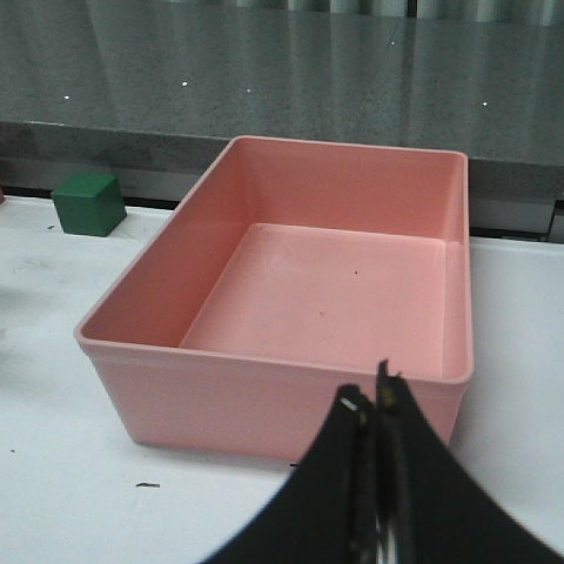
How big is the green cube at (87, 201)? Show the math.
Physical span ≈ 7.1 cm
Edges: (80, 173), (97, 236)
Span in the image = √((97 - 80)² + (236 - 173)²) = 65 px
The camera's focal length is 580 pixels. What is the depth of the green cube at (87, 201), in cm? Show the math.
Distance from the camera = focal length × physical span / span in the image = 580 × 7.1 / 65 = 63.4 cm
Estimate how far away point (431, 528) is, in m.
0.067
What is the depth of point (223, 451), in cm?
39.8
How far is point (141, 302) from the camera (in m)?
0.420
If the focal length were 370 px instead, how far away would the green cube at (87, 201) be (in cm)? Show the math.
Distance from the camera = focal length × physical span / span in the image = 370 × 7.1 / 65 = 40.4 cm
